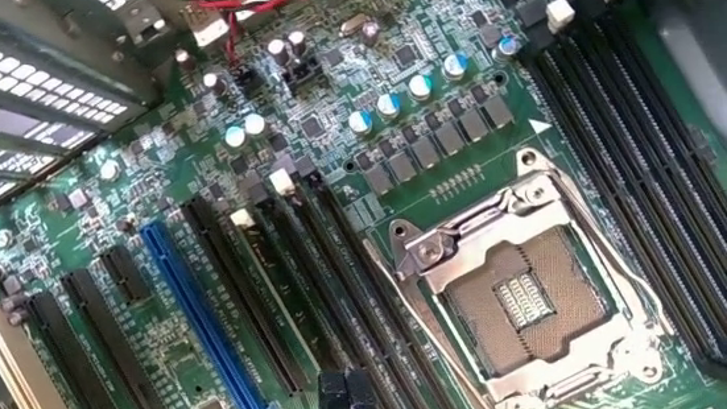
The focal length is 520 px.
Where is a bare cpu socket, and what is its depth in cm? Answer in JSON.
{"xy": [524, 293], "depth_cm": 20.2}
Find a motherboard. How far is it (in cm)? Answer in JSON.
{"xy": [437, 89], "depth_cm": 20.3}
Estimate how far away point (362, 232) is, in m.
0.210
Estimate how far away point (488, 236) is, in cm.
19.6
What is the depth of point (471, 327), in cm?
20.3
